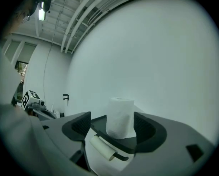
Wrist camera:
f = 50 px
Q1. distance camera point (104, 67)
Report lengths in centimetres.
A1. Approximately 30.0 cm

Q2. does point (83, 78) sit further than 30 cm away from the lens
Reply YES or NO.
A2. YES

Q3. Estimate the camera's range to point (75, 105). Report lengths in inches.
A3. Approximately 21.5 in

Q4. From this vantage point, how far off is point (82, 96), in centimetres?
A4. Approximately 44.2 cm

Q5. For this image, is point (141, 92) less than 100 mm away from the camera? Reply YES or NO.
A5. NO

